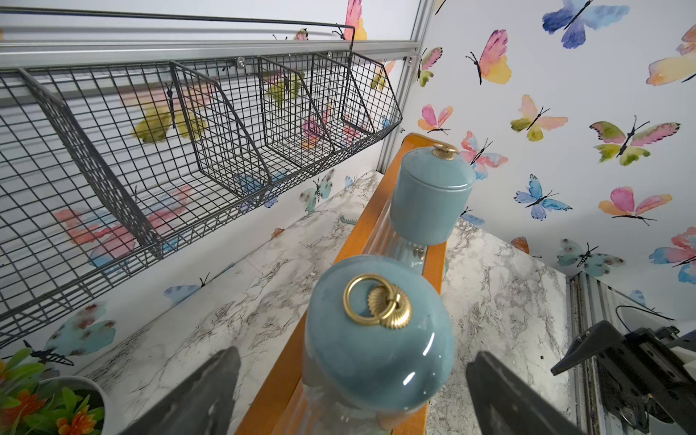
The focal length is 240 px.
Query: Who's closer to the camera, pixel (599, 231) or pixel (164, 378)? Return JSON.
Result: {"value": "pixel (164, 378)"}
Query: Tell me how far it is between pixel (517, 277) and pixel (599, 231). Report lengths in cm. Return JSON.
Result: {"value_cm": 26.7}
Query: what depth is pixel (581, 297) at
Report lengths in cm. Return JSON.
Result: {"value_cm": 69.4}
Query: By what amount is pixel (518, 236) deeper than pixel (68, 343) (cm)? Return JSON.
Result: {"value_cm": 50.5}
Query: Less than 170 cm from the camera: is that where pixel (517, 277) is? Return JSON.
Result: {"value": true}
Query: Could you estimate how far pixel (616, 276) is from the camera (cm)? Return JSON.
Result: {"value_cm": 71.6}
